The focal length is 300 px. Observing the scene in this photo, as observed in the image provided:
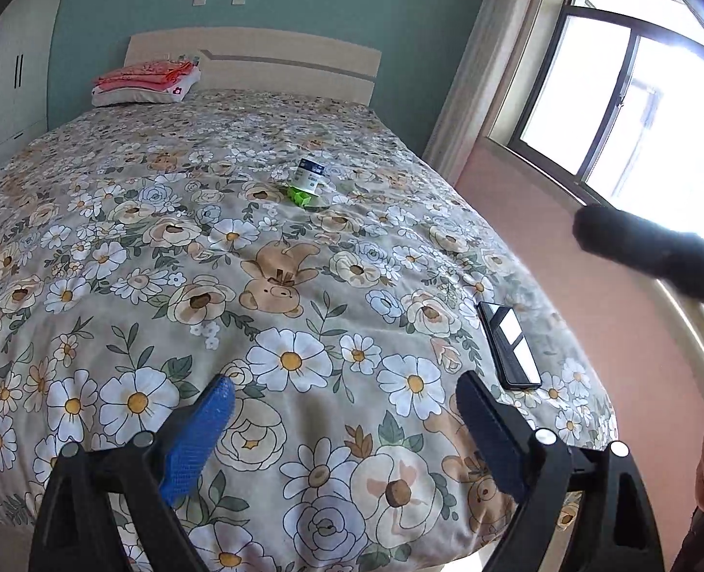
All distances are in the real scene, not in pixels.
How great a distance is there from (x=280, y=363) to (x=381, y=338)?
0.402 ft

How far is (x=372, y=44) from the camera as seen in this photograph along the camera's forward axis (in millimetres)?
1518

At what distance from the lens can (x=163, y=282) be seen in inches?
12.02

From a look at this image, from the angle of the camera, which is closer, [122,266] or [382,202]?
[122,266]

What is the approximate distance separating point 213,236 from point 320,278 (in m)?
0.182

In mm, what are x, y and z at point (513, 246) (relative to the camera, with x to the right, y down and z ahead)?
(841, -214, 1381)

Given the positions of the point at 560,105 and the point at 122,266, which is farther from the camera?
the point at 560,105

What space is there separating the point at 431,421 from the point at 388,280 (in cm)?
21.1

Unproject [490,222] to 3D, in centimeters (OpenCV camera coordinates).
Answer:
(79.0, -36.6, 154.4)

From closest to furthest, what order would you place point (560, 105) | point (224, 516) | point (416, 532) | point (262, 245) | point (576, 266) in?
1. point (224, 516)
2. point (416, 532)
3. point (262, 245)
4. point (576, 266)
5. point (560, 105)

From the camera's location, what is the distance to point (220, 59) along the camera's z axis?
135.9 centimetres

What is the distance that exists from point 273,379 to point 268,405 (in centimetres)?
2.8

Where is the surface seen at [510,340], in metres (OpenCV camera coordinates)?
(0.251, 0.083, 0.417)

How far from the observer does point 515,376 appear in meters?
0.363

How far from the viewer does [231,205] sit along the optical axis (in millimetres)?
474

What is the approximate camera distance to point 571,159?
116.2 centimetres

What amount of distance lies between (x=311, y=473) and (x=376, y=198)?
0.572 metres

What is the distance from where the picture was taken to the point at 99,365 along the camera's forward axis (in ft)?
0.663

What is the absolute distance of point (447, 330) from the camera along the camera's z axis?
386mm

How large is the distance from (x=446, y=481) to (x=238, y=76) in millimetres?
2141

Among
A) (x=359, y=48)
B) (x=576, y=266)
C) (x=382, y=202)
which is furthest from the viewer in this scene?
(x=359, y=48)

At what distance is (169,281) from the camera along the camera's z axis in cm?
31.0
